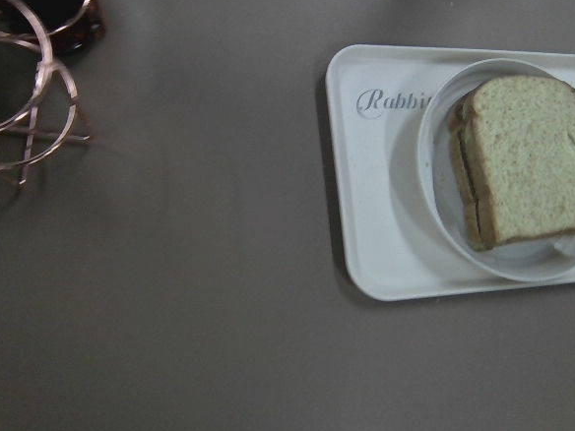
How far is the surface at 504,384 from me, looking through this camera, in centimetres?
around 40.0 centimetres
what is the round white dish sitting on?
a white tray
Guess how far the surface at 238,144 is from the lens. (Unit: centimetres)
around 36.8 centimetres
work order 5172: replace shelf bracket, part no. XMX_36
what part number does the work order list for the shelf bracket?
XMX_36
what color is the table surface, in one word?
gray
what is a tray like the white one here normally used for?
it's used for carrying or serving food and dishes.
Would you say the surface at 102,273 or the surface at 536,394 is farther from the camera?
the surface at 536,394
